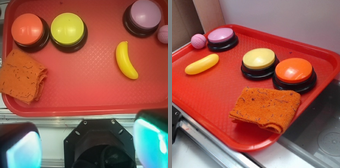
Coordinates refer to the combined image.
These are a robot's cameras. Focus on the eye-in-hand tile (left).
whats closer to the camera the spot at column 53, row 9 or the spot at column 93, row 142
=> The spot at column 93, row 142.
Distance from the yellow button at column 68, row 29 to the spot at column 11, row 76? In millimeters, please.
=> 156mm.
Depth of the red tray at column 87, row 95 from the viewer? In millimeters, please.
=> 288mm.
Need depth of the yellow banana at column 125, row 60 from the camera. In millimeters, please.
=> 265mm.
